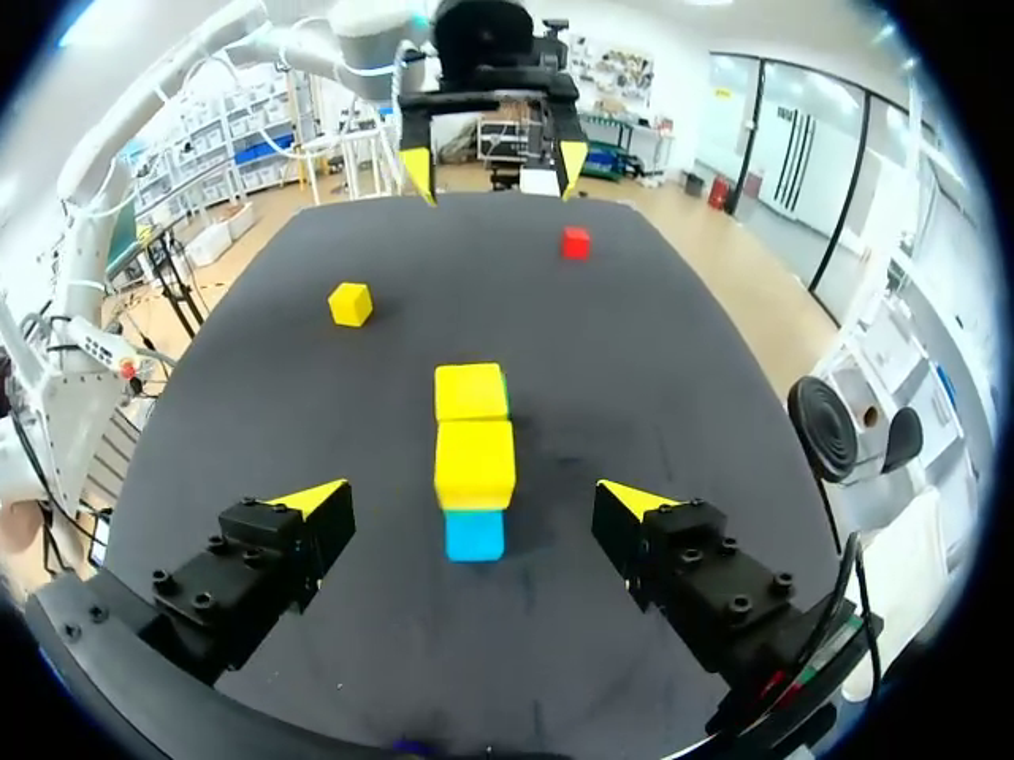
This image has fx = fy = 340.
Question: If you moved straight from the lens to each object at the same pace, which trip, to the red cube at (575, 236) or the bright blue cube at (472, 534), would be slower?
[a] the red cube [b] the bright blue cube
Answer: a

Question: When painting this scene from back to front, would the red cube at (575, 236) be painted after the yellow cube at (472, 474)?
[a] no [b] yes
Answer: a

